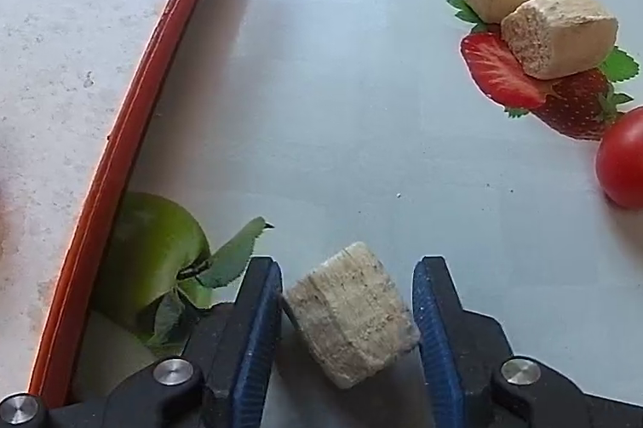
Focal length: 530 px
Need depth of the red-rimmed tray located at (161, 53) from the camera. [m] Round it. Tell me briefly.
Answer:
Around 0.14 meters.
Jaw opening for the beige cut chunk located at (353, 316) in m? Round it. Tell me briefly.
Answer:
About 0.02 meters, judging by the image.
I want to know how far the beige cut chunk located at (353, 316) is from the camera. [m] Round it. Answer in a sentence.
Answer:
The depth is 0.10 meters.
